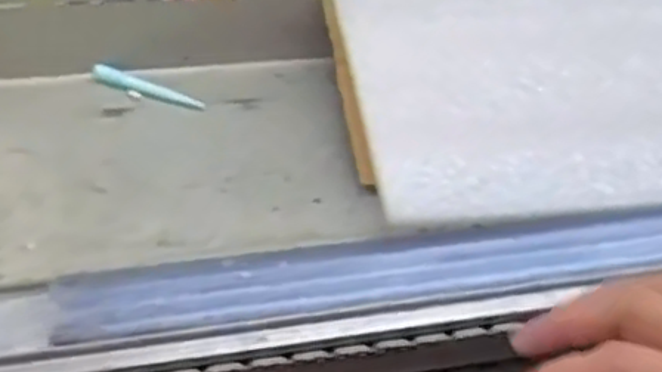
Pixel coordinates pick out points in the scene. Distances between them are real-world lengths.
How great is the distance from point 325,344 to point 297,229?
0.217 feet

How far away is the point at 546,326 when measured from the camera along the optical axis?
1.239 feet

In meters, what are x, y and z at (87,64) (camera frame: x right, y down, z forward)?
(-0.141, -0.071, 0.550)

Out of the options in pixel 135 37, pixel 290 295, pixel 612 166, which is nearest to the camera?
pixel 290 295

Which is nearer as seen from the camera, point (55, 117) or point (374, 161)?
point (374, 161)

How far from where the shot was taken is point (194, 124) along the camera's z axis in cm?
52.7

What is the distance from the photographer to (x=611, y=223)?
18.74 inches

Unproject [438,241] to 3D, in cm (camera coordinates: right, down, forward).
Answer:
(5.2, 2.7, 45.6)

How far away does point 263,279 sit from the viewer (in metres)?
0.45

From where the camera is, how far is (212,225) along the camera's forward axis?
476 millimetres

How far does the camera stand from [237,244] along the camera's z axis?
0.47 meters

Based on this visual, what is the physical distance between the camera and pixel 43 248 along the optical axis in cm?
45.4

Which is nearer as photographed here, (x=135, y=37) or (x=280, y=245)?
(x=280, y=245)

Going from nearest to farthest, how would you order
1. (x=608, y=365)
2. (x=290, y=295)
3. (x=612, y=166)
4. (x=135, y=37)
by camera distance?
(x=608, y=365) → (x=290, y=295) → (x=612, y=166) → (x=135, y=37)

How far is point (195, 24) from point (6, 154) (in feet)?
0.42

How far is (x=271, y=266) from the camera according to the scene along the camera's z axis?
454mm

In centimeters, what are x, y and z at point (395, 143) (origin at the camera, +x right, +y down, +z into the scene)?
(3.3, -2.2, 47.5)

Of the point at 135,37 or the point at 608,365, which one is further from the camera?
the point at 135,37

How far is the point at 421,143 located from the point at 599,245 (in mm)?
103

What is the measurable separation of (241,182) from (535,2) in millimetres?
202

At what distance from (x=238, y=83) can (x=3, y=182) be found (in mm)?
143

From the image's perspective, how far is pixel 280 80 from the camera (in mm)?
557

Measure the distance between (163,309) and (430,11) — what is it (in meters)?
0.23
